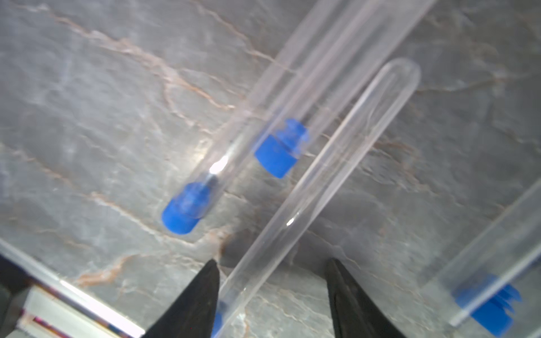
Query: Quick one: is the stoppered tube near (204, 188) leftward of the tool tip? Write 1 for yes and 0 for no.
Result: 1
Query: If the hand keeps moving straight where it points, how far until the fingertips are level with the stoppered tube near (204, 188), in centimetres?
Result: 1.5 centimetres.
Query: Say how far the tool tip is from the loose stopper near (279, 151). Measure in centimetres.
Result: 5.8 centimetres.
